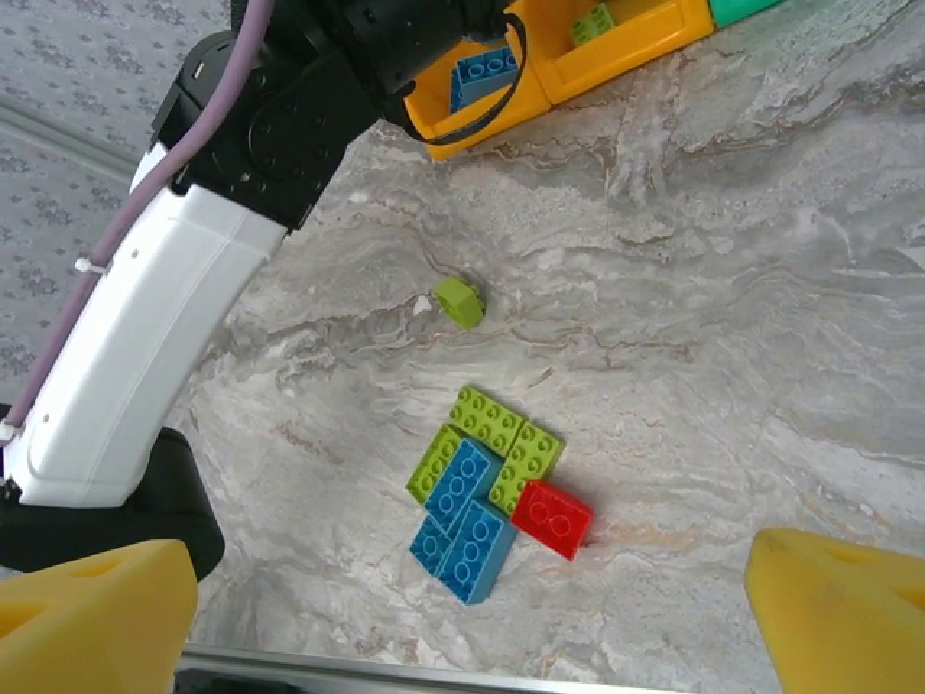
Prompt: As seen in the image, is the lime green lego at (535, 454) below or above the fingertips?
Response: In the image, the lime green lego at (535, 454) is above the fingertips.

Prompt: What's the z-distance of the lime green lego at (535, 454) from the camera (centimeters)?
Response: 39 centimeters.

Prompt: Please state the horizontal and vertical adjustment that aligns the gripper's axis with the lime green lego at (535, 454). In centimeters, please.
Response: Move 5 centimeters right and 16 centimeters down.

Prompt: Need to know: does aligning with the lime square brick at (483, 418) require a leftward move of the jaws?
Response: No.

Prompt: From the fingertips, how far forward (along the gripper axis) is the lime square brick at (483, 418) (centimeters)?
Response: 29 centimeters.

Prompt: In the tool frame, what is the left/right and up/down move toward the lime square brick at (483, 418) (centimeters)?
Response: Right 1 centimeter; down 16 centimeters.

